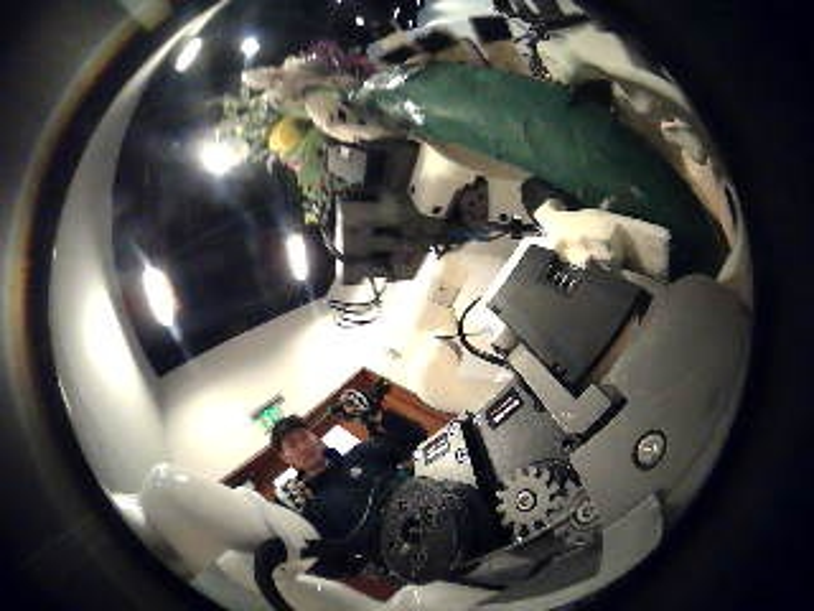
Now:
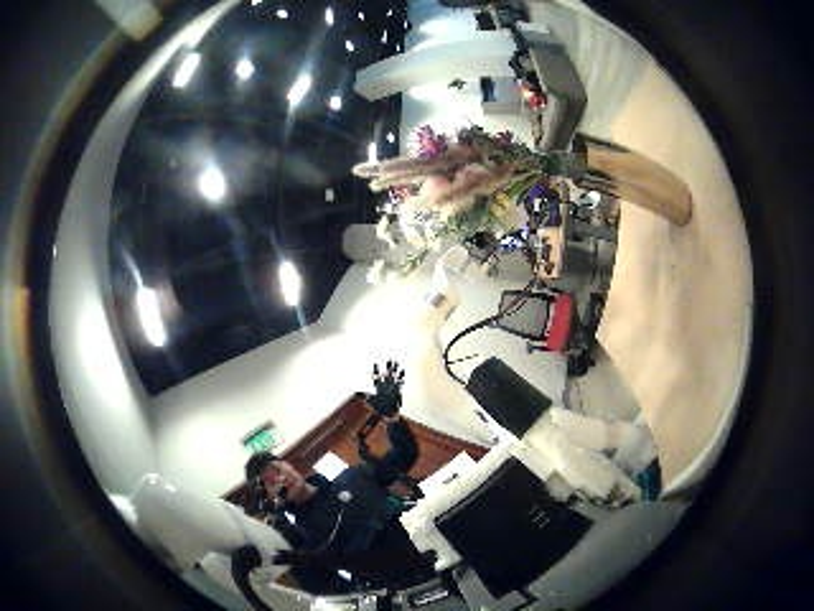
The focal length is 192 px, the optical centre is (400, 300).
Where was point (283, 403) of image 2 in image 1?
[292, 377]
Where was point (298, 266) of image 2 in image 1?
[305, 241]
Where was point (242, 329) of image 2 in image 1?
[249, 306]
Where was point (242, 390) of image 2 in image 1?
[251, 367]
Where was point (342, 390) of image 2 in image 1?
[348, 367]
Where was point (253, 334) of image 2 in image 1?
[260, 311]
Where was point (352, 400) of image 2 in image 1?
[357, 377]
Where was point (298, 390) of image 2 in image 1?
[306, 366]
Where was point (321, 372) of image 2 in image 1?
[329, 348]
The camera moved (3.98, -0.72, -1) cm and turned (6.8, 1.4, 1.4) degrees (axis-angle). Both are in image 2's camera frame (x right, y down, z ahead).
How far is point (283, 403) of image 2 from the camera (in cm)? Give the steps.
Match in image 1: (292, 377)
Lens distortion: too large to triangulate
Estimated depth ~ 148.3 cm
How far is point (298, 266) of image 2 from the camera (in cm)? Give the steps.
Match in image 1: (305, 241)
Lens distortion: too large to triangulate
Estimated depth ~ 263.0 cm
